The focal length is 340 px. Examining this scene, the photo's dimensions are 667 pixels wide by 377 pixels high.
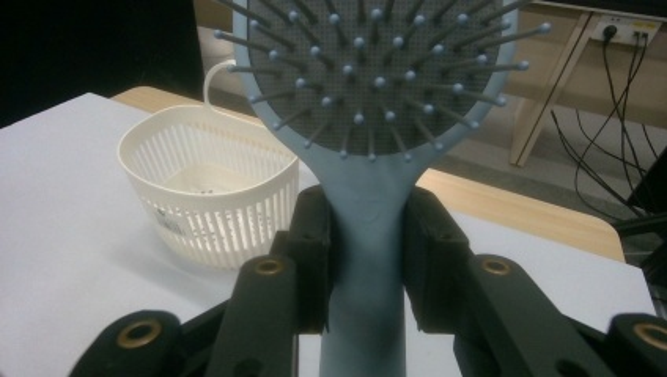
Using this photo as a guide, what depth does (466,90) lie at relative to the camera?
0.078m

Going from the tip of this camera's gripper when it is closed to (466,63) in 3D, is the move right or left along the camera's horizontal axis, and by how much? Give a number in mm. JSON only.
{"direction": "right", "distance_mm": 20}

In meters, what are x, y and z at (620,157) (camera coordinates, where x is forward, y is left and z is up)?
(1.680, -1.425, 0.152)

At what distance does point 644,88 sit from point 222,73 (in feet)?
7.569

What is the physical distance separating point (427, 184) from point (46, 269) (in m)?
0.431

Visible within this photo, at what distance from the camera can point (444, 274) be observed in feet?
0.245

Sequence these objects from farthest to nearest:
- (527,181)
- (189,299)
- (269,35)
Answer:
1. (527,181)
2. (189,299)
3. (269,35)

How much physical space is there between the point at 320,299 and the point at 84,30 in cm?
153.6

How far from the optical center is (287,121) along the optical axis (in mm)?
81

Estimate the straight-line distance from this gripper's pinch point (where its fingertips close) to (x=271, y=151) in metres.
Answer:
0.244

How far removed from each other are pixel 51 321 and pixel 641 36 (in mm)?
1702

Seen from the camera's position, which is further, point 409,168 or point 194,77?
point 194,77

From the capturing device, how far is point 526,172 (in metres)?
1.662

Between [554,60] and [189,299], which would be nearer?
[189,299]

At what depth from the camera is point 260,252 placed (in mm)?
315

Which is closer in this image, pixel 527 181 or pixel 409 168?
pixel 409 168

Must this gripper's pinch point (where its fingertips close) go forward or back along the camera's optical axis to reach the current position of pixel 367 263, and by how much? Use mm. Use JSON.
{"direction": "back", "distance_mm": 23}

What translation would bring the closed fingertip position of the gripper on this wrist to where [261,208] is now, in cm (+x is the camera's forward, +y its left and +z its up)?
(16.6, 6.7, -0.9)

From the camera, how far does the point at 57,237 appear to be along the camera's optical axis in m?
0.344

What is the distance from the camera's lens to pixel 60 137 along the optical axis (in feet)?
1.573

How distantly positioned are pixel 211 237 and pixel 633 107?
1673 mm

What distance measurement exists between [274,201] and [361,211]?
0.206 metres

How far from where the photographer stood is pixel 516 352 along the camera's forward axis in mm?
50

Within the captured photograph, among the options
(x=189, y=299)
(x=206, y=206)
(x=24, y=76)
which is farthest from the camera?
(x=24, y=76)

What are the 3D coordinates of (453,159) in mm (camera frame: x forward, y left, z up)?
(1723, -609, 147)

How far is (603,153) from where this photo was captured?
1.801 meters

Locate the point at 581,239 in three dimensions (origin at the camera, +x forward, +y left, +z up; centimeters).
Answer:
(40.6, -29.7, -6.1)
